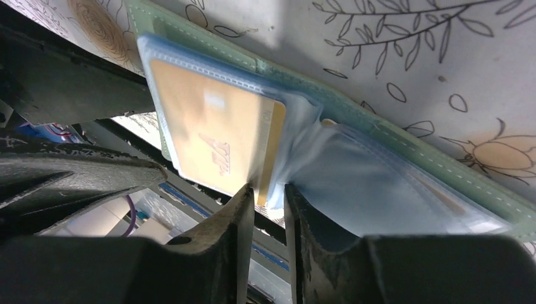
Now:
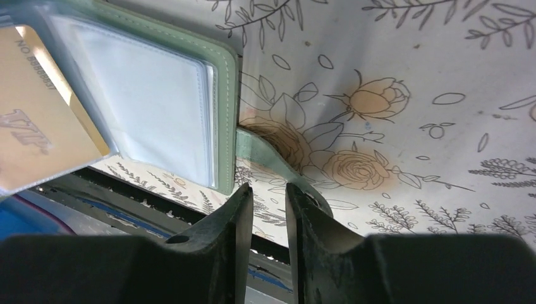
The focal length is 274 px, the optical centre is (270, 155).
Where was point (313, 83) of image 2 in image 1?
[431, 122]
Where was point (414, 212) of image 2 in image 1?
hidden
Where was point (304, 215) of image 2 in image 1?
on the gripper
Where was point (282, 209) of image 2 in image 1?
hidden
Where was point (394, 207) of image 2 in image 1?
hidden
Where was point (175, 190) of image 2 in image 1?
hidden
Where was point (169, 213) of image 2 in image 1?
[219, 201]
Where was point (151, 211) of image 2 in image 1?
[201, 194]
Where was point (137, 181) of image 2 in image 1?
hidden
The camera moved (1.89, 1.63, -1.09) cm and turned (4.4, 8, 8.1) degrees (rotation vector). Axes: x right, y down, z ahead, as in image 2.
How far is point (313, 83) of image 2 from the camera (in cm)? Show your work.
In image 1: (431, 122)
Lens distortion: small
Without the rotation = (431, 122) rotated by (-4.4, -8, -8.1) degrees = (378, 127)
Parallax in x = 378 - 313 = 65 px
Pixels from centre = 378 - 270 = 108 px
Depth = (focal length · move right - pixels from centre · move ahead) / parallax = (274 · 1.89 - 108 · (-1.09)) / 65 = (517.86 - (-117.72)) / 65 = 635.58 / 65 = 9.8 cm
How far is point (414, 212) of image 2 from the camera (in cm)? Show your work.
In image 1: hidden, so can't triangulate
Depth ≈ 13.0 cm
